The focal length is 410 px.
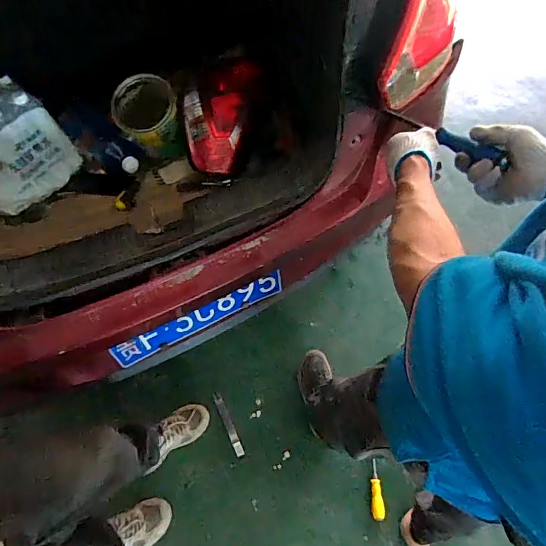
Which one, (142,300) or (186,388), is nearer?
(142,300)

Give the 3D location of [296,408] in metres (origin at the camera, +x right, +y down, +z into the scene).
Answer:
(0.077, 0.449, 1.369)

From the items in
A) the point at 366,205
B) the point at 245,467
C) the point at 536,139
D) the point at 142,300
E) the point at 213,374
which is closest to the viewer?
the point at 536,139

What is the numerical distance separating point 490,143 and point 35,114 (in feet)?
3.254

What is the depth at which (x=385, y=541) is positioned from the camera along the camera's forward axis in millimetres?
1161

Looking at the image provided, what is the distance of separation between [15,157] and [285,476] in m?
1.145

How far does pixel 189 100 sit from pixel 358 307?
34.73 inches

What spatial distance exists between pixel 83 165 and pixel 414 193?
3.055ft

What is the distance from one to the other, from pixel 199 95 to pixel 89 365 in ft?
2.411

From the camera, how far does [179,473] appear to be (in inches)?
47.81

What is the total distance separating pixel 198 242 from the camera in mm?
843

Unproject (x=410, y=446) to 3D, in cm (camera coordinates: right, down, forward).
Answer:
(17.3, 21.9, 52.1)

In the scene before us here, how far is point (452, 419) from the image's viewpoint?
215 mm

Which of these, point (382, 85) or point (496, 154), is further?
point (382, 85)

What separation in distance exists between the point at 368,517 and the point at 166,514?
0.577 m

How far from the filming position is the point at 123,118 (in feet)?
3.496

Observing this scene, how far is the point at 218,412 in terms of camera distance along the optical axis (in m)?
1.327

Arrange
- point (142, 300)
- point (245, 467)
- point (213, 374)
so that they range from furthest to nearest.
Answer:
point (213, 374) > point (245, 467) > point (142, 300)

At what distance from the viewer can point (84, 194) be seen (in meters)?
1.113

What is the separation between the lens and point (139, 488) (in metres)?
1.166

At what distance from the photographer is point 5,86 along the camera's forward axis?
101.2 cm

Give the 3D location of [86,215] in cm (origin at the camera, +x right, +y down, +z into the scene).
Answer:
(-49.0, -15.2, 108.8)

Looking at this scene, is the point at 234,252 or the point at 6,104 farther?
the point at 6,104
